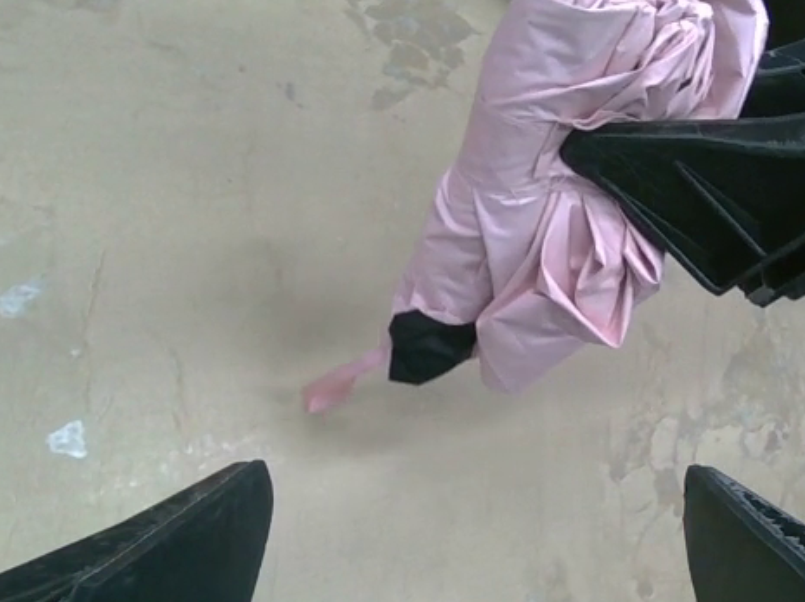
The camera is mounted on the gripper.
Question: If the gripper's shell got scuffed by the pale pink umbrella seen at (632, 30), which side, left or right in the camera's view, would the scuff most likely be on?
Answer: right

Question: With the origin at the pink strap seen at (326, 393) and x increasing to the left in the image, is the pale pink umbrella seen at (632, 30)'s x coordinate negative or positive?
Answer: negative

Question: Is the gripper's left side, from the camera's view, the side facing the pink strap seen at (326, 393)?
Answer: yes

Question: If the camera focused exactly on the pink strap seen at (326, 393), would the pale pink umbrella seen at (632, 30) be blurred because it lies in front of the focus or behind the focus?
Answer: in front of the focus

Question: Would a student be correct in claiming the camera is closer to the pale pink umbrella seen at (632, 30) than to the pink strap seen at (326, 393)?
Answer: yes

